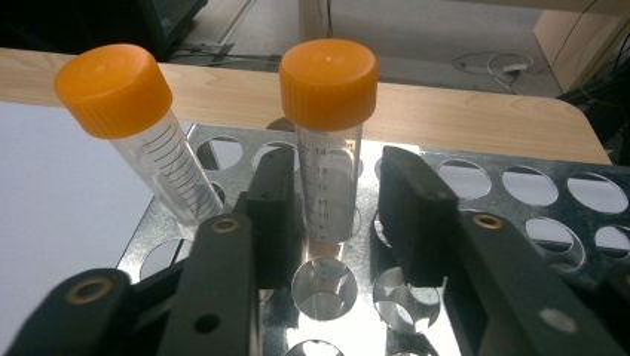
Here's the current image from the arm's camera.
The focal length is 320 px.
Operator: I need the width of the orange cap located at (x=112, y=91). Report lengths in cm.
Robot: 1.9 centimetres
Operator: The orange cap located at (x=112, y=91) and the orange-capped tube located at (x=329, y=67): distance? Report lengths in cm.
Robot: 4.4 centimetres
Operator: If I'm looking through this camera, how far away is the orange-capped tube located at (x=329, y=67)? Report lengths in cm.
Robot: 6.5 centimetres
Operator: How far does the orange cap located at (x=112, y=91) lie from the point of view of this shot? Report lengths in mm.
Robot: 64 millimetres
